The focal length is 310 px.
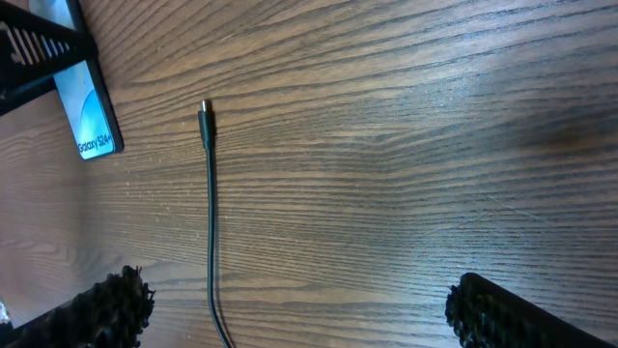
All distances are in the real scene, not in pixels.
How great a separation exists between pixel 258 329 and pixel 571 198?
0.221 metres

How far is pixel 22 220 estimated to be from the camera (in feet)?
1.646

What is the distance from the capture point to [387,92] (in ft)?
0.491

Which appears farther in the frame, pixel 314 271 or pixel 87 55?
pixel 87 55

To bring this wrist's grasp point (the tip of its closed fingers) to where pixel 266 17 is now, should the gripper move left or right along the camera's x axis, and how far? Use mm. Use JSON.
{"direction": "left", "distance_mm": 22}

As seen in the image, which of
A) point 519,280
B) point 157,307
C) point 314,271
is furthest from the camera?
point 157,307

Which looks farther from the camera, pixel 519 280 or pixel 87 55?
pixel 87 55

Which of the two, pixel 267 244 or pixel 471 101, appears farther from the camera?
pixel 267 244

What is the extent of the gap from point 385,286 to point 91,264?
0.391 meters

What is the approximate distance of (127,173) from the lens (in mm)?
292

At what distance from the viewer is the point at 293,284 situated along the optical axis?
215mm

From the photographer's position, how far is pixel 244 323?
25.5 centimetres

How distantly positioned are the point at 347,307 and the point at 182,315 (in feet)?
0.633

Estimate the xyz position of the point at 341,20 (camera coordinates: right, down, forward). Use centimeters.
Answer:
(1.7, -7.4, 15.2)

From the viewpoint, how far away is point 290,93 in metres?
0.178

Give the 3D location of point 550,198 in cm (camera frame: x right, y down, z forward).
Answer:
(10.0, 1.1, 12.6)

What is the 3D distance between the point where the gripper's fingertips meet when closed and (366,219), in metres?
0.086

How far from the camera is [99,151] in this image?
0.292 metres

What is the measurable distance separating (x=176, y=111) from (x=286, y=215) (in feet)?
0.380

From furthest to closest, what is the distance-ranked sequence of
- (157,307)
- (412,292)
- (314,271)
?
(157,307), (314,271), (412,292)

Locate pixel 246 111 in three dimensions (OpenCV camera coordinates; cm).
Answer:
(-3.7, -3.8, 19.8)

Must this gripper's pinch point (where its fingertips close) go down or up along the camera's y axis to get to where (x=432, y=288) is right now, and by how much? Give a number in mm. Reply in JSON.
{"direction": "down", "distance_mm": 26}

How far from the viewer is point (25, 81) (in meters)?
0.217

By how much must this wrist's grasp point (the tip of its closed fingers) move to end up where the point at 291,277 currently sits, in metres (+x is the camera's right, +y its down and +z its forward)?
(-0.010, 0.037, 0.120)

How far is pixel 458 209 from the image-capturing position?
14.6 centimetres

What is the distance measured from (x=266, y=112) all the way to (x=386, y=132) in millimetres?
74

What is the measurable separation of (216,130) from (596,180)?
7.89 inches
